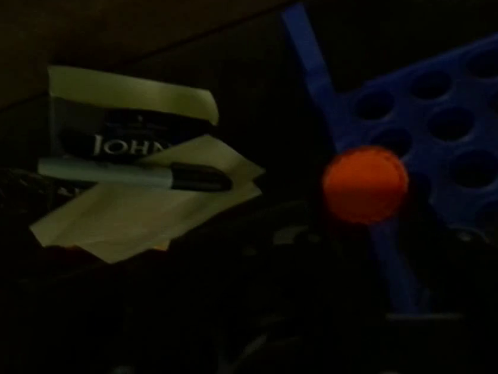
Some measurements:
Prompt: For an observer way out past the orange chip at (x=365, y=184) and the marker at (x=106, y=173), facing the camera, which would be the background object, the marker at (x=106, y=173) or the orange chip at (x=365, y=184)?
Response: The orange chip.

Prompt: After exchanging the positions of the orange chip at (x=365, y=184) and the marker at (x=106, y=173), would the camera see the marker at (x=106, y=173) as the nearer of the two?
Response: Yes.

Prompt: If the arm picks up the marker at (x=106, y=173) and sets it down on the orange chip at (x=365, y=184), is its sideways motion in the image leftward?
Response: No.

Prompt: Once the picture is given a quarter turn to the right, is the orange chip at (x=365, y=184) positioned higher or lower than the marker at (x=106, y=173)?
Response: Lower.

